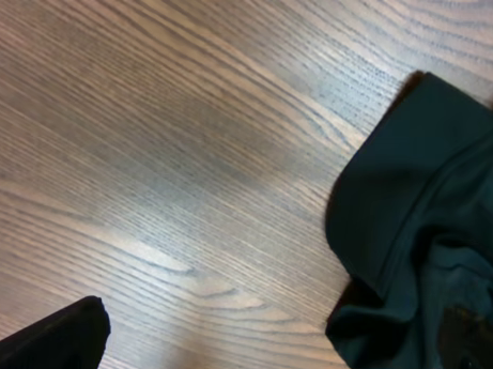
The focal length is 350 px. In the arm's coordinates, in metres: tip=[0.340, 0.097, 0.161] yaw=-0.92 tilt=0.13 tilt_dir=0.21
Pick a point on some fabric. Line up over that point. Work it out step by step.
Fabric: pixel (471, 224)
Spot straight below the gripper: (260, 162)
Error right in the image ~ 0.170 m
Error up in the image ~ -0.050 m
Image right, in the arm's axes = (cos(yaw), sin(yaw)) = (cos(-0.92), sin(-0.92)) = (0.606, -0.796)
Image up, in the arm's axes = (-sin(yaw), cos(yaw)) = (0.796, 0.606)
Move = error right * image right + error up * image up = 0.170 * (0.606, -0.796) + (-0.050) * (0.796, 0.606) = (0.063, -0.166) m
Target = tip + move = (0.340, 0.097) + (0.063, -0.166) = (0.403, -0.069) m
Length of the move = sqrt(0.063**2 + (-0.166)**2) = 0.178 m
Lined up before moving (within 0.02 m)? 0.178 >= 0.02, so no
